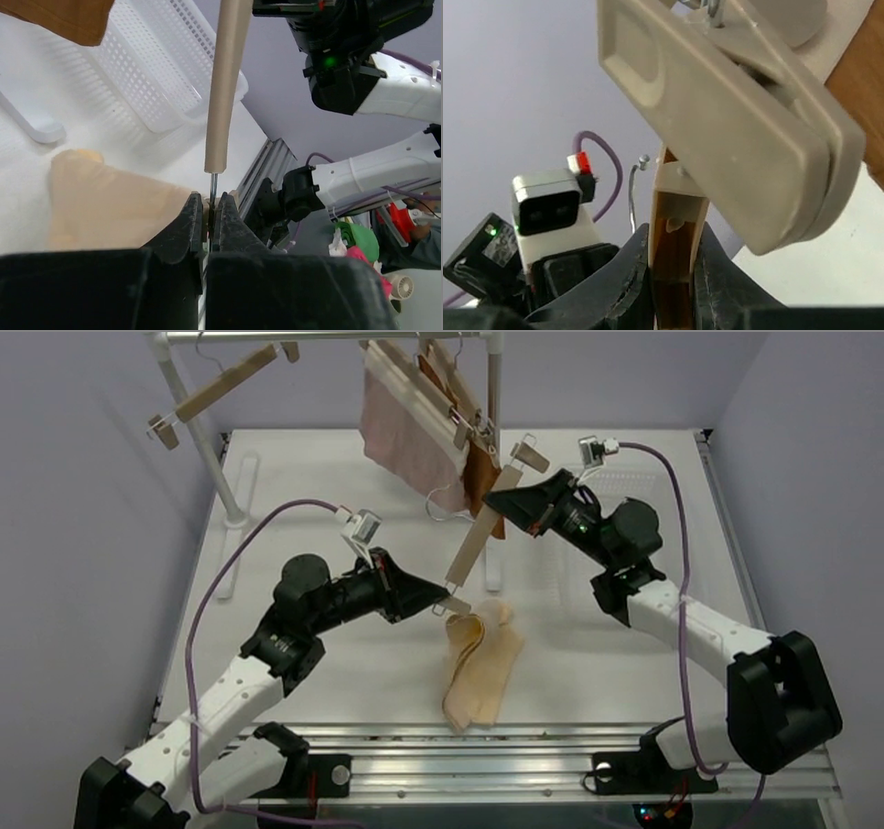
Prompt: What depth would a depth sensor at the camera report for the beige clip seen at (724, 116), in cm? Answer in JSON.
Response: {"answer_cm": 7.0}

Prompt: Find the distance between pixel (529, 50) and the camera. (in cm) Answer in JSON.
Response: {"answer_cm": 69.0}

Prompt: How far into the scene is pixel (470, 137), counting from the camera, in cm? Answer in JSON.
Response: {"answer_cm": 71.0}

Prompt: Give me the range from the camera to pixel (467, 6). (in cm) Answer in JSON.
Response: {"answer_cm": 66.5}

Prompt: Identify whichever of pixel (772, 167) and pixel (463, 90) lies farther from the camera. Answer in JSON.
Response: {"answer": "pixel (463, 90)"}

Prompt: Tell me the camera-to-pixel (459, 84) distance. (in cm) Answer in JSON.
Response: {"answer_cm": 69.0}

